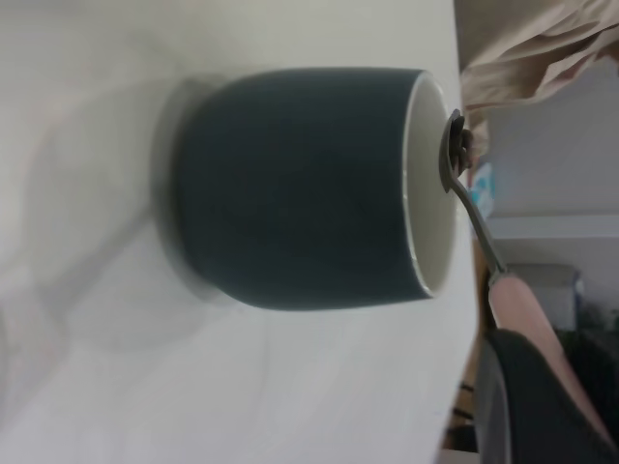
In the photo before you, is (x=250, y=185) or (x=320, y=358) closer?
(x=250, y=185)

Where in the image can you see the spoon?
[451, 162]

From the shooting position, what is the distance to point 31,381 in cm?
16.7

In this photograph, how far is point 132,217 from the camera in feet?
0.663

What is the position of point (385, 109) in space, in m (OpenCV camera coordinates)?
(0.021, -0.039, 0.180)

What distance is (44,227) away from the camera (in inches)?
6.72

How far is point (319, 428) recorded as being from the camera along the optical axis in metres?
0.342

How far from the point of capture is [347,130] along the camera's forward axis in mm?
181

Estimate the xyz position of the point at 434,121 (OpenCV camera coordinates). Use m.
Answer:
(0.041, -0.041, 0.205)

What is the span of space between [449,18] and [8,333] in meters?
0.606

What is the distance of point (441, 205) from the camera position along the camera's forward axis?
0.218 m

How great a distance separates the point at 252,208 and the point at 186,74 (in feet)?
0.229

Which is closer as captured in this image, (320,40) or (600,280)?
(320,40)

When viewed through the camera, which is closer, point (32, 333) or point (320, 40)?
point (32, 333)

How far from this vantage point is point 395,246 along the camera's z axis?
0.181m

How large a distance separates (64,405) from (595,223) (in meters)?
1.466

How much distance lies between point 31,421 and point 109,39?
120 millimetres

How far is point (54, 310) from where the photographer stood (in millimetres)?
174
